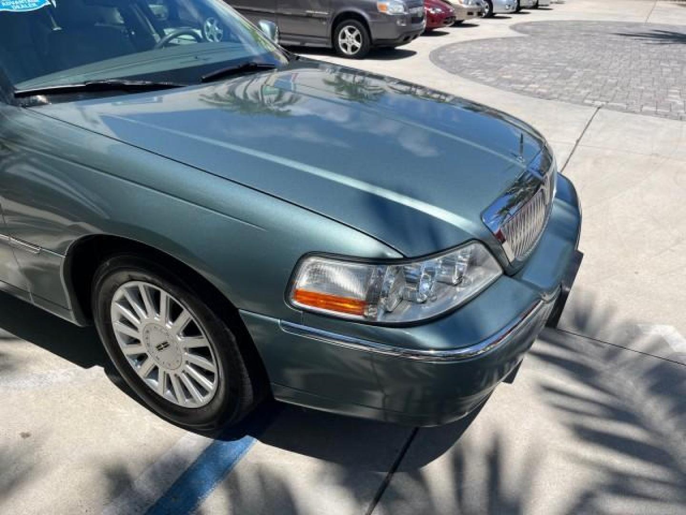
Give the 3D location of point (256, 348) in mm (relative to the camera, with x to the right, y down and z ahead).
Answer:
(-300, 313, 2275)

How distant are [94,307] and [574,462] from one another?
200cm

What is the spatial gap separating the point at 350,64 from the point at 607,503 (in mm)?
9805

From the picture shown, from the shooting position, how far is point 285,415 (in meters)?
2.81

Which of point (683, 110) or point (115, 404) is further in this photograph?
point (683, 110)

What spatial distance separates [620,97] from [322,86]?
22.5ft

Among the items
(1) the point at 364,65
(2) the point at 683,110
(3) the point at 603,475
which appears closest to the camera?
(3) the point at 603,475

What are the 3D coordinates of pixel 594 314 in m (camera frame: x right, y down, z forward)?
(1.38, 0.32, 3.63)

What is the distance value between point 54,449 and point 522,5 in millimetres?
22398

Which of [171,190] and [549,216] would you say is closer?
[171,190]

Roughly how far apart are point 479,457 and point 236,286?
1.21 metres

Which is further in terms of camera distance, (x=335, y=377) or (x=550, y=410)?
(x=550, y=410)

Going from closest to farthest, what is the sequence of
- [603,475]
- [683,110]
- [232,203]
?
1. [232,203]
2. [603,475]
3. [683,110]

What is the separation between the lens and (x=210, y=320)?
7.49 feet

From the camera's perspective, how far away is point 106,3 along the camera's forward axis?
3.17 meters

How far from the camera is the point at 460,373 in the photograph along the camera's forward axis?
6.81 ft

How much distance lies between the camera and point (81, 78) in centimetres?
279

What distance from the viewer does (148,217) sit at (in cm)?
222

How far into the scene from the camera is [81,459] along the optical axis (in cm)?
253

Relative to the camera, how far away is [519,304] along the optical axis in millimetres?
2303

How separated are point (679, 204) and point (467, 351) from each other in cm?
386

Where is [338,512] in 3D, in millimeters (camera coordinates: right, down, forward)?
(-16, 899, 2326)

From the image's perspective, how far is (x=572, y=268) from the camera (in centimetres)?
288
